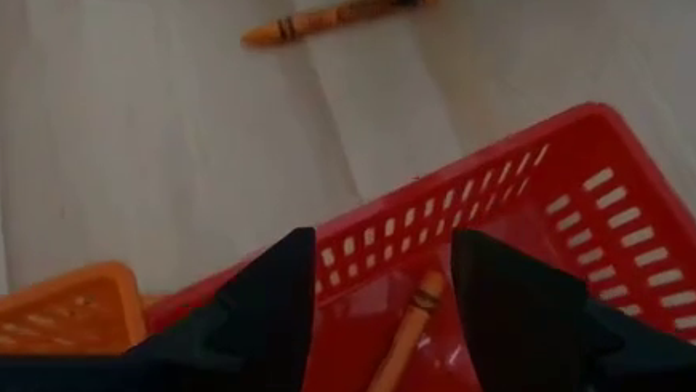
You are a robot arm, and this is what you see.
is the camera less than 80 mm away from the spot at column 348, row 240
no
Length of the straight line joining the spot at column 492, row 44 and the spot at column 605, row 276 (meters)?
Roughly 0.110 m in a straight line.
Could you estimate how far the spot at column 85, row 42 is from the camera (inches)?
About 9.0 in.
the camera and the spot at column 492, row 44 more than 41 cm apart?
no
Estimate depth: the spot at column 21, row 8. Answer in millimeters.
234 mm.
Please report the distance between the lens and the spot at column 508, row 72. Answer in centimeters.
It's about 22.6 cm away.
